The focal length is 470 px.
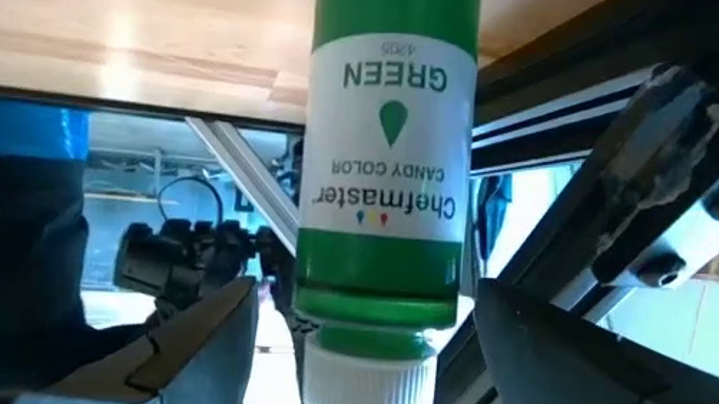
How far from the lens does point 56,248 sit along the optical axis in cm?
54.6

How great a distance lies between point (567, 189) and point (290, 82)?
122mm

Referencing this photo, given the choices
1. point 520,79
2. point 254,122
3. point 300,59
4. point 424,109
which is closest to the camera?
point 424,109

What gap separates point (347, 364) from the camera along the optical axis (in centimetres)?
8.6

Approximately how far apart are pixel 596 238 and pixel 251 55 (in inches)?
4.94

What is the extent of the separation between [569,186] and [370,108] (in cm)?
5.9

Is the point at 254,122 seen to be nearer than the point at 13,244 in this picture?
Yes

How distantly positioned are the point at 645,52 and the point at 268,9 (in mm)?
92

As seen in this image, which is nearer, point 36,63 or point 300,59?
point 300,59

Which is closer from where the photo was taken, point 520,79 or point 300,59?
point 520,79

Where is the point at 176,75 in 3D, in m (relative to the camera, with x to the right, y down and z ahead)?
(-0.078, -0.054, 0.196)

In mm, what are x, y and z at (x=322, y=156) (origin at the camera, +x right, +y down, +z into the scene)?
(-7, -9, 89)

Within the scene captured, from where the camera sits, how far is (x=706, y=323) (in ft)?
8.231

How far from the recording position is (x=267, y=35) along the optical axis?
14.8 centimetres

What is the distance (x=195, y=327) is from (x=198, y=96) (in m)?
0.179

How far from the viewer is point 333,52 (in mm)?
90

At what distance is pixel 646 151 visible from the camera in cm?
9.7

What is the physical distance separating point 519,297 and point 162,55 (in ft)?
0.498

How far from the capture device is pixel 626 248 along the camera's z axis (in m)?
0.100

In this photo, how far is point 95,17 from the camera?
0.143m

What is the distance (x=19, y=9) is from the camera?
139 millimetres

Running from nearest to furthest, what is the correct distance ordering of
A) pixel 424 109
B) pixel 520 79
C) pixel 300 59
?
pixel 424 109
pixel 520 79
pixel 300 59

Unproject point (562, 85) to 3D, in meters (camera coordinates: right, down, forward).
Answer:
(0.052, -0.030, 0.124)
